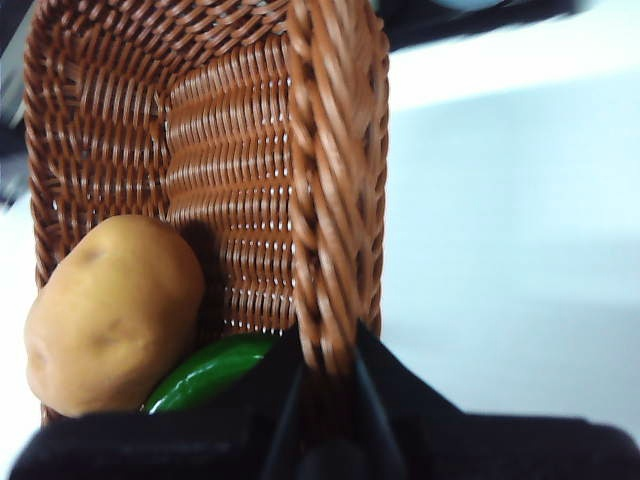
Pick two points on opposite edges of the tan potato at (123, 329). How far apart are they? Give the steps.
Actual span ≈ 5.9 cm
Edge pixels: (55, 270), (169, 369)
Span in the image = √((169 − 55)² + (369 − 270)²) = 151 px
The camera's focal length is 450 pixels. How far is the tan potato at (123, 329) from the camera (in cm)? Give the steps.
Depth = focal length × actual span / span in the image = 450 × 5.9 / 151 = 17.6 cm
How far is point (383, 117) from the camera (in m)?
0.137
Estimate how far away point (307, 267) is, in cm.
10.6
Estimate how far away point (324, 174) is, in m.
0.103
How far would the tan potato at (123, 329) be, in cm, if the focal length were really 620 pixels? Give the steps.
Depth = focal length × actual span / span in the image = 620 × 5.9 / 151 = 24.2 cm
